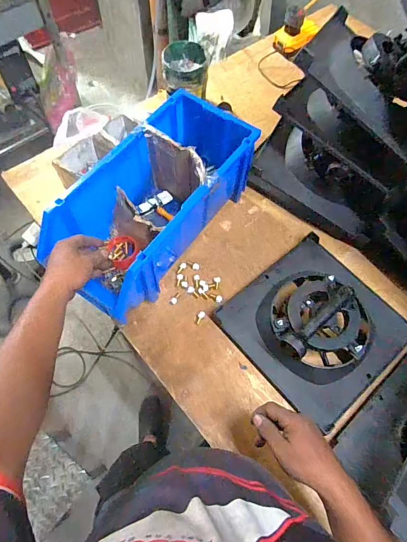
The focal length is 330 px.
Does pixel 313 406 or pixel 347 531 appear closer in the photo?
pixel 347 531

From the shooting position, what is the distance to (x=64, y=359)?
1.393 metres

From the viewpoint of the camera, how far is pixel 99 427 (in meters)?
1.304

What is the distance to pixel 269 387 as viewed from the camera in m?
0.615

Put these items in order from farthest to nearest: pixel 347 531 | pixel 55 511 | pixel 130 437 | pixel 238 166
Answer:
1. pixel 130 437
2. pixel 55 511
3. pixel 238 166
4. pixel 347 531

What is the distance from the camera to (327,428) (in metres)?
0.573

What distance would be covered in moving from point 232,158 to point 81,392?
115.4 cm

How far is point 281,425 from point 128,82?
7.576 feet

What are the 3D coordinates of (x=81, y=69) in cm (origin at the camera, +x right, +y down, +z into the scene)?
(-82.5, -135.6, 234.5)

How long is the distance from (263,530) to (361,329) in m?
0.452

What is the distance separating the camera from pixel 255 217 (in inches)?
31.56

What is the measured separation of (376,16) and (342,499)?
4.401 feet

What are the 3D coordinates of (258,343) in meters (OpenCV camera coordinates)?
(0.109, 0.144, 0.646)

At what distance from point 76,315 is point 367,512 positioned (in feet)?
4.348

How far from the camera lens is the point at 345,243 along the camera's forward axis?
764 mm

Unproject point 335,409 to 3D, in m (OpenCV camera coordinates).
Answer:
(0.239, 0.251, 0.589)

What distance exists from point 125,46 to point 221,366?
6.900 feet

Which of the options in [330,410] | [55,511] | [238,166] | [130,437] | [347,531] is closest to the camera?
[347,531]

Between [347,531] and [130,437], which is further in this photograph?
[130,437]

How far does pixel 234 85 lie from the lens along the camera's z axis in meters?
1.012

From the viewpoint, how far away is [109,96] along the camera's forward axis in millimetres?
2160

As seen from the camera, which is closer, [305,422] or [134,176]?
[305,422]

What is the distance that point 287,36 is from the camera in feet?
3.406
